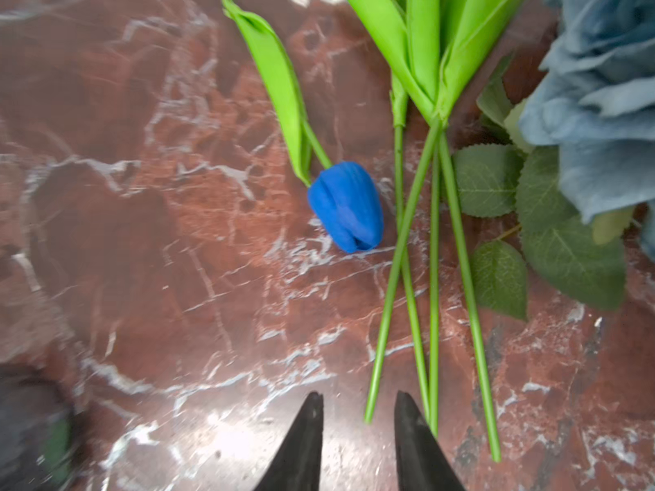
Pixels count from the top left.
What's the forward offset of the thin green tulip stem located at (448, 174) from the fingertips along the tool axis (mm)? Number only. 81
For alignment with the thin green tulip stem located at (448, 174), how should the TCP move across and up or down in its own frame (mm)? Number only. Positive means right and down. [47, -55]
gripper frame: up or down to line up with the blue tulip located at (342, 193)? up
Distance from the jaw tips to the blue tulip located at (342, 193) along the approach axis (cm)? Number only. 6.9
